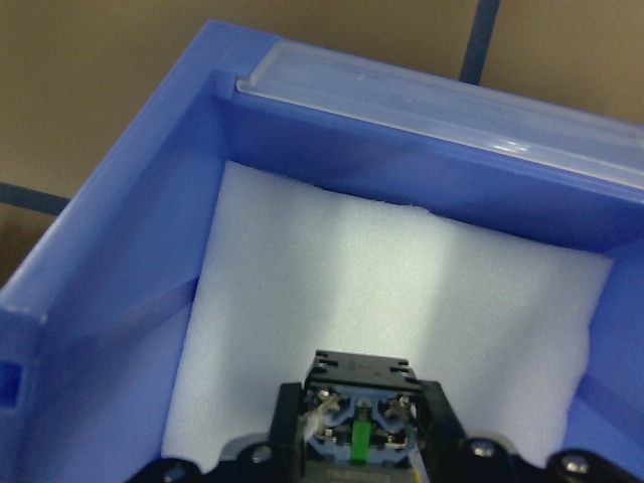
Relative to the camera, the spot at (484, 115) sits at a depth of 168 mm.
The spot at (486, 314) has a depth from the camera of 206 mm.
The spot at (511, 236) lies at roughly 203 mm from the camera.
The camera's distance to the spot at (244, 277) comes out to 206 mm.
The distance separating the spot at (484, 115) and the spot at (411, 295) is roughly 81 mm.
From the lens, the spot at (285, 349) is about 209 mm away.
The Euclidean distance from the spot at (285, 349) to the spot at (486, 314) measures 90 mm.
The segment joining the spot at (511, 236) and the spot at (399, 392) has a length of 95 mm.
